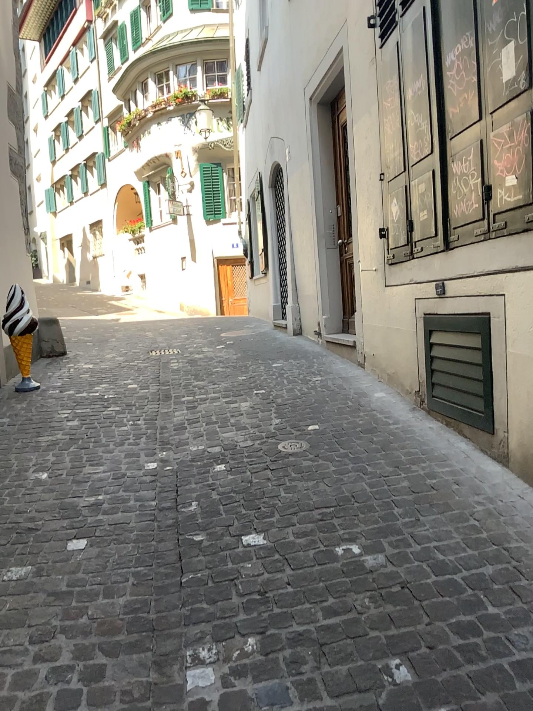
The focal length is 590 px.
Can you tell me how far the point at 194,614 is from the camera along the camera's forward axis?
2.09 metres

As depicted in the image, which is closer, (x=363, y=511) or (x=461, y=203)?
(x=363, y=511)

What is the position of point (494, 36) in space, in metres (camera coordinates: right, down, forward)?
(1.04, -1.45, 2.72)

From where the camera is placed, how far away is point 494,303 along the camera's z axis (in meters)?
3.01

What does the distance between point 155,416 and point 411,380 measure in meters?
1.88

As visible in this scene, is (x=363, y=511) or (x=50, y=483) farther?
(x=50, y=483)

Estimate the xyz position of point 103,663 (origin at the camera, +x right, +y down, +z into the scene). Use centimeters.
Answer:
(-52, 97, 186)

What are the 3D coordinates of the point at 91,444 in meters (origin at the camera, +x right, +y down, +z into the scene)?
(-1.14, 0.59, 3.84)

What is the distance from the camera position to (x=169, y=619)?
6.78 feet

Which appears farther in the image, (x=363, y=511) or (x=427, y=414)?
(x=427, y=414)

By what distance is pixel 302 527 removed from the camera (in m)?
2.60

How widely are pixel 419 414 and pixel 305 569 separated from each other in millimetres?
2021

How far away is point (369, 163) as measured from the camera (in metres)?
4.81

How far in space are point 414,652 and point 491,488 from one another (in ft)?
3.94

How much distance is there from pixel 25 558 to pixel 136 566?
0.50 meters

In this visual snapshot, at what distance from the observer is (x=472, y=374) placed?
10.9 ft

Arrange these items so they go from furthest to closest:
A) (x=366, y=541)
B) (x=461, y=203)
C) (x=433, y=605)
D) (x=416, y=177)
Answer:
(x=416, y=177)
(x=461, y=203)
(x=366, y=541)
(x=433, y=605)

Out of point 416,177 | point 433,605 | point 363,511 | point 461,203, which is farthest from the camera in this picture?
point 416,177

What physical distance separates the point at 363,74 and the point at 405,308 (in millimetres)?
1981

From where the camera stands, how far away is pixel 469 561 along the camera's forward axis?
7.34 ft

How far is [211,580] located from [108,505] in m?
0.89

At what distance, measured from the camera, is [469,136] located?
119 inches

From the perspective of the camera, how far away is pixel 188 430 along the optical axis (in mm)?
4023
